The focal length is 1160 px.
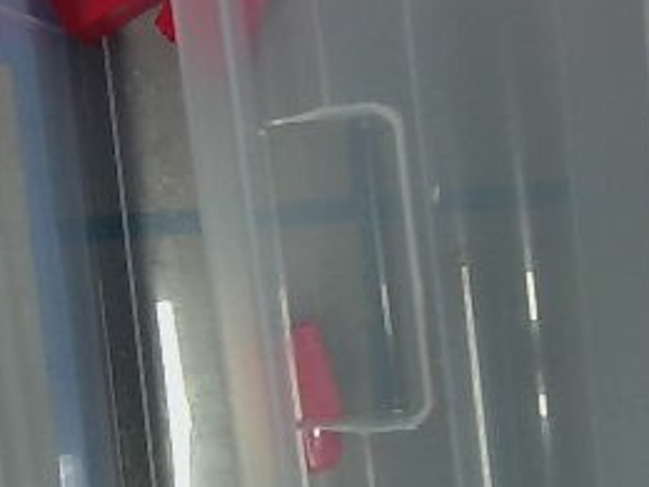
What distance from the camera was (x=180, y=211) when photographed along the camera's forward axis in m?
0.469

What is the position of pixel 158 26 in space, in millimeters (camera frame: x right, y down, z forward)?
(-65, -84, 465)

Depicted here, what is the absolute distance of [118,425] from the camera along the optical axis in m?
0.473

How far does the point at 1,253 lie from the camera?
1.239 ft

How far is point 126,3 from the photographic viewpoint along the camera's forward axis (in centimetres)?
44.5

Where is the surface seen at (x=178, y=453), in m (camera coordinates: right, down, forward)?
(-0.060, 0.086, 0.472)

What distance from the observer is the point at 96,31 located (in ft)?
1.500

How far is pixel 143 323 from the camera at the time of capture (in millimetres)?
471

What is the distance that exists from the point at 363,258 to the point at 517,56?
0.100 m

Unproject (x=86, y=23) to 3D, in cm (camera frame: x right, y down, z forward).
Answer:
(-8.9, -8.2, 44.8)

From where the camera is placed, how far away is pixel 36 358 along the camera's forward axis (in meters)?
0.399

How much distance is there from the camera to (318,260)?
1.542ft

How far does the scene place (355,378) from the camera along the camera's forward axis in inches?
18.53
